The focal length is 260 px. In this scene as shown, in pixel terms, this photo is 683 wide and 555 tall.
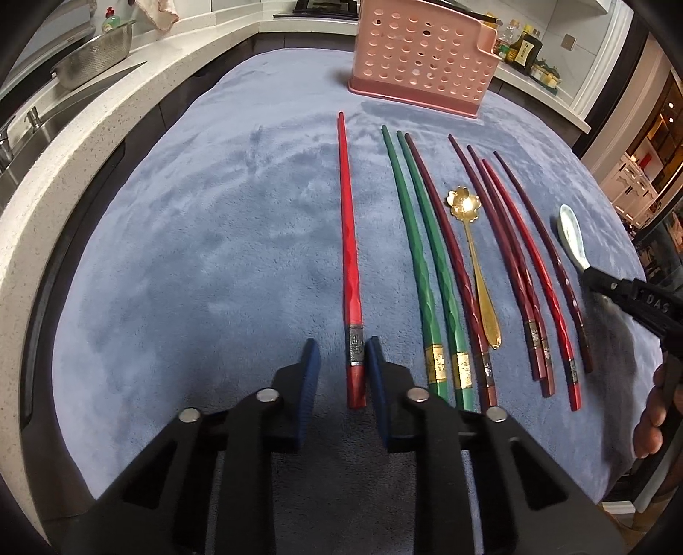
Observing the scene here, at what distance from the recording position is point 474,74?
226mm

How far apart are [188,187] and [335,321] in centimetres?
13.8

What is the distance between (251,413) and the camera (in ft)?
0.219

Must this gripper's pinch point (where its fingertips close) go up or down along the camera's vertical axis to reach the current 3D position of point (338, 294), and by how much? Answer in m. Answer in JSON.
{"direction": "up", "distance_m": 0.026}

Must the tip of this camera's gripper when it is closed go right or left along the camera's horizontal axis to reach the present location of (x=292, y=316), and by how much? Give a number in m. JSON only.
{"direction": "left", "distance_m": 0.024}

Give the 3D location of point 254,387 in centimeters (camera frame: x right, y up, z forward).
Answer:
(-4.0, -5.1, 10.9)

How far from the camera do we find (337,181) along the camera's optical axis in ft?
0.566

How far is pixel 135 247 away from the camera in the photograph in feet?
0.417

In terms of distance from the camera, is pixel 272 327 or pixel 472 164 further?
pixel 472 164

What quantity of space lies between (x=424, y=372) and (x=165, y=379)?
131 millimetres

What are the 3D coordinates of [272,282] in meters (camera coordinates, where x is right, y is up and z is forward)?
(-0.036, -0.003, 0.132)

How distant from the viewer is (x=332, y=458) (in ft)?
0.321

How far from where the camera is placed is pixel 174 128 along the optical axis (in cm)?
21.3

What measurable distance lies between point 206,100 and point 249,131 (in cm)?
13.9

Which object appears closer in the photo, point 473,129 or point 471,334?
point 471,334

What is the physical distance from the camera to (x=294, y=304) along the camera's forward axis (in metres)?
0.130

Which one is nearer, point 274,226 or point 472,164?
point 274,226

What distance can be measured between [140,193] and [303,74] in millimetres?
283

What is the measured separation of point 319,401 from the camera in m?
0.110

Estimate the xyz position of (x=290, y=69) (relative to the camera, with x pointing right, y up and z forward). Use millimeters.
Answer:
(-77, 313, 300)

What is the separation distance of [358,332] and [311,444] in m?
0.058

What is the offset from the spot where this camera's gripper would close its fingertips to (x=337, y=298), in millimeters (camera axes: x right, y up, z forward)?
(-2, 24, 3)

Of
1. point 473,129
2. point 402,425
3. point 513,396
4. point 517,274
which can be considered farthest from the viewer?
point 473,129

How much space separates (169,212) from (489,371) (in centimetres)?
21.7

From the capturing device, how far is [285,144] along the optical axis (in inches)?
7.45

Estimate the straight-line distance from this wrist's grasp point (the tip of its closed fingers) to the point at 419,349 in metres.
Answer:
0.040

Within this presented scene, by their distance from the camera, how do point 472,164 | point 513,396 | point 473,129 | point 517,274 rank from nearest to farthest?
point 513,396
point 517,274
point 472,164
point 473,129
